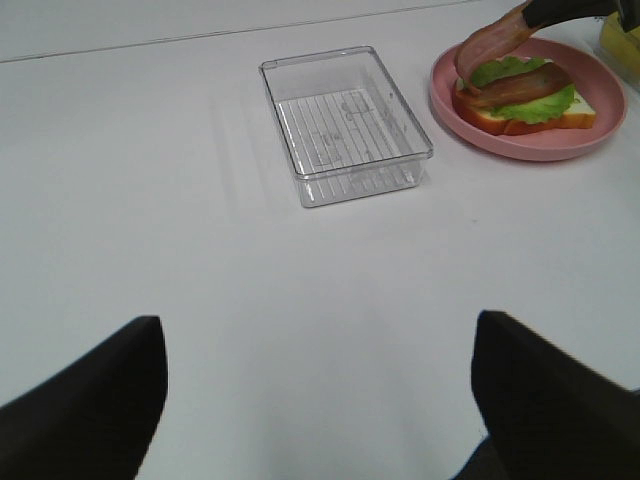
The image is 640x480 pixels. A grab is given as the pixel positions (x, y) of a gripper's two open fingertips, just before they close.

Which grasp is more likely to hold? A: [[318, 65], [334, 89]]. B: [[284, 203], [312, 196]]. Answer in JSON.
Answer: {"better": "A", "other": "finger_hits_object"}

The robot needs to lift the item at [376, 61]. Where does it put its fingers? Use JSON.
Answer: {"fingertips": [[366, 112], [401, 87]]}

